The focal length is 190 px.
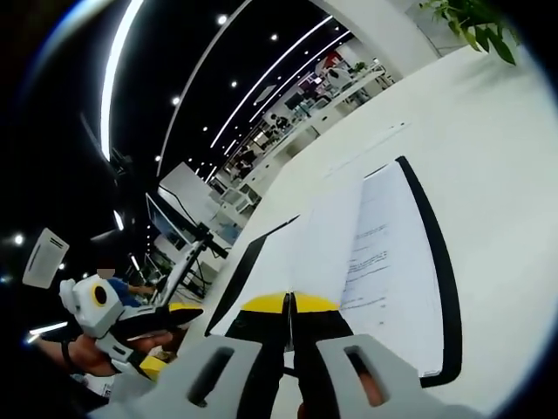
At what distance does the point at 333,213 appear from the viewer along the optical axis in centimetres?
30.9

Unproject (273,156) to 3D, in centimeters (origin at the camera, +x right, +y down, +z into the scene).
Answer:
(-19.6, -88.6, 277.2)

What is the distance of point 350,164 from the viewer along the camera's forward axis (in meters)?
0.414

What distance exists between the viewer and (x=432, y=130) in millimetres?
233

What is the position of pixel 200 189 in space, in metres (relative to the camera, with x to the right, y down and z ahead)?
(-2.248, -0.626, 4.443)

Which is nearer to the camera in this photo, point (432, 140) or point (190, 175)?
point (432, 140)

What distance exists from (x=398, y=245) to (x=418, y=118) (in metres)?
0.336

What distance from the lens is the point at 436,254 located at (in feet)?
0.409

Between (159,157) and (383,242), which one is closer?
(383,242)

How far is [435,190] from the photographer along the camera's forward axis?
0.169m

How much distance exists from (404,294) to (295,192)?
0.499 m

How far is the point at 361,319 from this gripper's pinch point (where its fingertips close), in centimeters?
7.2

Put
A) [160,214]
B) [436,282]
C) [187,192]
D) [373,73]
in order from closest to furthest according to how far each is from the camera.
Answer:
[436,282], [160,214], [373,73], [187,192]

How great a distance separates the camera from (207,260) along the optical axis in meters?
1.910

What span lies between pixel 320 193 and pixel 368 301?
31.7 centimetres

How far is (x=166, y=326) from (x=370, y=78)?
264.2 centimetres

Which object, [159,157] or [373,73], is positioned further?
[159,157]

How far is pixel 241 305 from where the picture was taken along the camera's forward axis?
12.96 inches

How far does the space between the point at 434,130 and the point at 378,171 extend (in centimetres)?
14.6

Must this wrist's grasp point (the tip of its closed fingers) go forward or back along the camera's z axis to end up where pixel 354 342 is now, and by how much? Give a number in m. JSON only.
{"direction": "back", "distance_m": 0.070}

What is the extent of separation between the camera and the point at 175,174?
428.5 centimetres

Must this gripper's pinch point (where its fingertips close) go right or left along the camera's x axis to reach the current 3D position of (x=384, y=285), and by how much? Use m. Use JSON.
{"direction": "right", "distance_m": 0.087}

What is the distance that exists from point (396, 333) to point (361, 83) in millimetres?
2691

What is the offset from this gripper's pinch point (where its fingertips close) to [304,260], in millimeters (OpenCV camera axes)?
(25, 10, 151)

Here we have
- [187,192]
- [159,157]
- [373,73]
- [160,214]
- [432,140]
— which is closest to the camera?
[432,140]

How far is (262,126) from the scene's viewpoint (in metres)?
5.395

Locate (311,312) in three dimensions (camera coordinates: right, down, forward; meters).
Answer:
(0.013, 0.050, 0.083)
